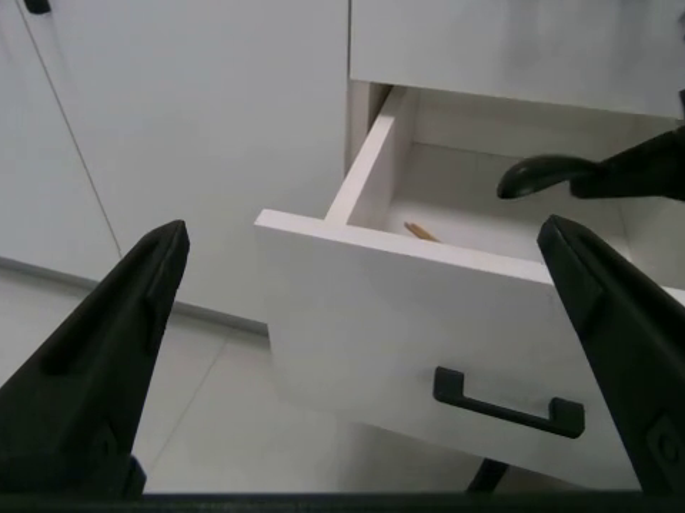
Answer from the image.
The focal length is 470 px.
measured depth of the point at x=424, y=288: 11.9 inches.
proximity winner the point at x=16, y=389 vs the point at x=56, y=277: The point at x=16, y=389.
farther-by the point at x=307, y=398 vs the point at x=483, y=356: 3.8 inches.
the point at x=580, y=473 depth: 15.0 inches.
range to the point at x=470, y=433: 15.3 inches.
